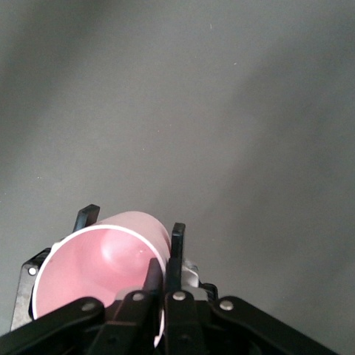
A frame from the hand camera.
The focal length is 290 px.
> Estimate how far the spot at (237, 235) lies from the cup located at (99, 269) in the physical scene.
39.2 cm
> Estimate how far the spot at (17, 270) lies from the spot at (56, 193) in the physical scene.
21.8 cm
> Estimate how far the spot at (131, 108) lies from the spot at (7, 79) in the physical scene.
21.2 cm
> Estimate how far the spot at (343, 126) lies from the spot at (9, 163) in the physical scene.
59.2 cm
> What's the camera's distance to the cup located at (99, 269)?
21.0 cm
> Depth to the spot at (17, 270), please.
61.4 cm
